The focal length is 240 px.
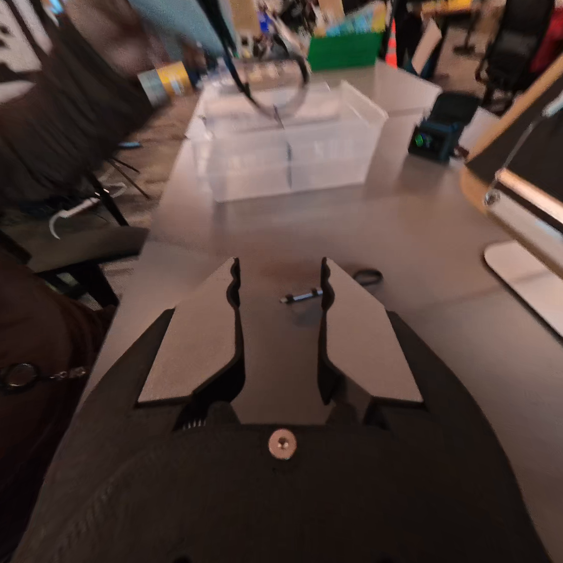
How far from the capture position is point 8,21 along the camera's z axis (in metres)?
0.502

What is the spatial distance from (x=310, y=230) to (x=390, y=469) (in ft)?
1.063

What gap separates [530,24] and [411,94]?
1918 mm

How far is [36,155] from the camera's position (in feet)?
0.960

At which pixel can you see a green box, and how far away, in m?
(344, 50), 0.943 m

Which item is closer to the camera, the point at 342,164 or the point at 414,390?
the point at 414,390

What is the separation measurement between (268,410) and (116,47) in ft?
1.127

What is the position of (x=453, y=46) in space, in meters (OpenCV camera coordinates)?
(3.206, -4.389, 4.411)

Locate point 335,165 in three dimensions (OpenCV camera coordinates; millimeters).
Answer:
(87, -188, 385)

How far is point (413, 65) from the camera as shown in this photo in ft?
10.904

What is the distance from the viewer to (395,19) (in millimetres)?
3167

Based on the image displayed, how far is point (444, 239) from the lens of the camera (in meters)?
0.317

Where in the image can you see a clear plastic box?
(289, 146)

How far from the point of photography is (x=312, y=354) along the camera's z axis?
231 millimetres

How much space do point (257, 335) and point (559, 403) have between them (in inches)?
10.24

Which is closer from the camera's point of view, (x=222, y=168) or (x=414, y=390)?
(x=414, y=390)

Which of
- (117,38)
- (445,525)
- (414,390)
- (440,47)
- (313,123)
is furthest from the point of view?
(440,47)

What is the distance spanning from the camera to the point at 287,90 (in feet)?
1.555

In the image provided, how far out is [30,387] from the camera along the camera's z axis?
0.265 meters
